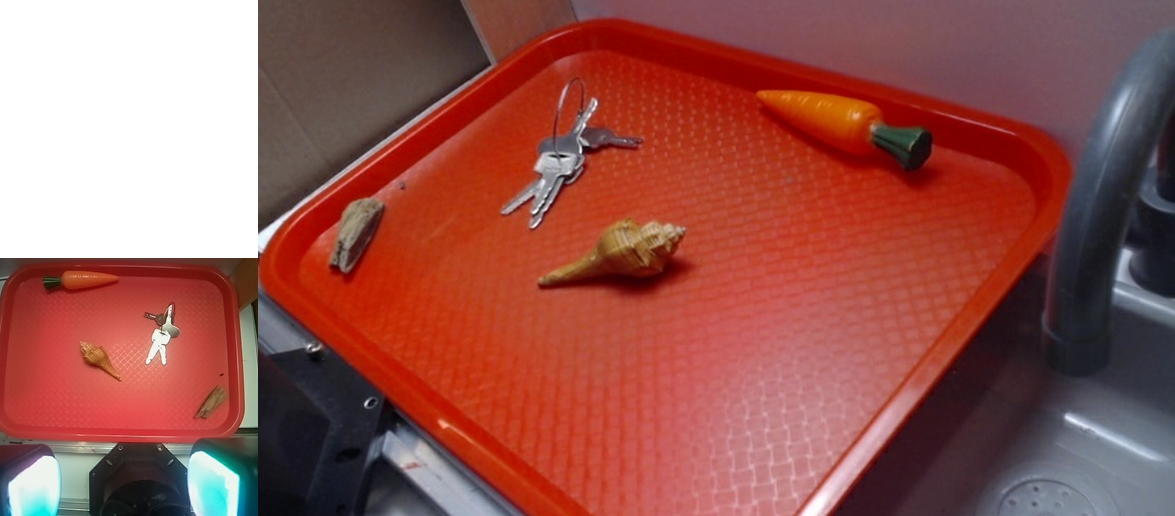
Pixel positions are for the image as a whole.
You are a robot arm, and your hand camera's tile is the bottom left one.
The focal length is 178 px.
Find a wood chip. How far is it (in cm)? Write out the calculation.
Pixel: (211, 402)
Edge pixels: (200, 417), (223, 389)
Apparent span = sqrt((223 - 200)^2 + (417 - 389)^2) = 36 px
True span: about 6.2 cm
Distance from the camera = focal length * true span / apparent span = 178 * 6.2 / 36 = 30.7 cm
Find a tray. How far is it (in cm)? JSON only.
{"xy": [116, 432], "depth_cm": 28.2}
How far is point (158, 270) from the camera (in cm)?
29.8
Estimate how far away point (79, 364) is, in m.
0.30
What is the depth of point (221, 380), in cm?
29.6
